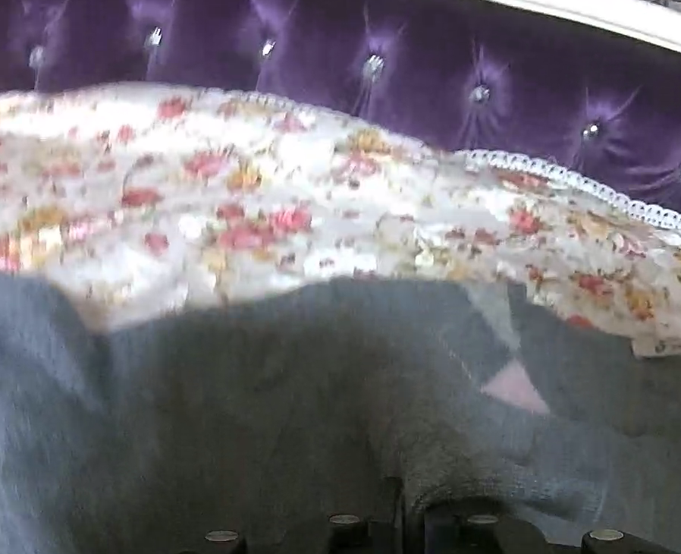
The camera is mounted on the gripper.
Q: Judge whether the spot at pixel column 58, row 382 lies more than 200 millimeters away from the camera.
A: no
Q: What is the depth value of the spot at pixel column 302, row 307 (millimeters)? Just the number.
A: 224
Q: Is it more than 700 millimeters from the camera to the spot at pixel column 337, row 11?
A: no
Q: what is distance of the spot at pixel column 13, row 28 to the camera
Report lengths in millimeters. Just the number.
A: 393
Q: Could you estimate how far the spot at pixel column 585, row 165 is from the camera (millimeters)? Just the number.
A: 435
